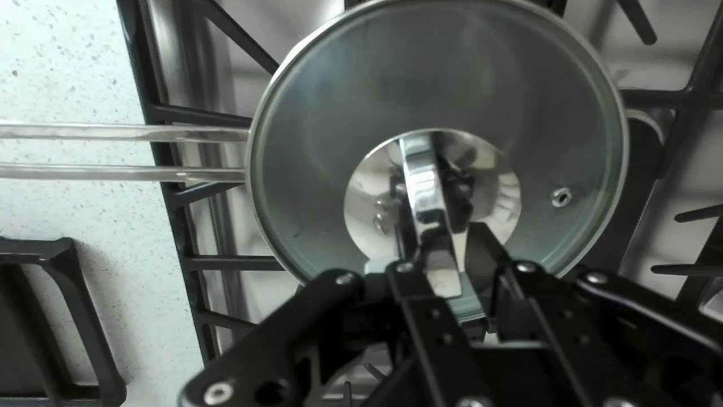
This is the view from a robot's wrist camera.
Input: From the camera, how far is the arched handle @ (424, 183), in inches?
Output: 6.6 inches.
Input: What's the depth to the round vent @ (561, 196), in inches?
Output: Approximately 7.5 inches.
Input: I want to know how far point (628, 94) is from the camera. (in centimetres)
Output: Around 28.7 centimetres.
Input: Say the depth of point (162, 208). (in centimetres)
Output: The depth is 37.5 centimetres.
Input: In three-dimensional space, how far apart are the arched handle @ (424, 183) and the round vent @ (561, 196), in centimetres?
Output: It's about 7.1 centimetres.
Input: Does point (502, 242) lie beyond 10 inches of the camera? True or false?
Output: false
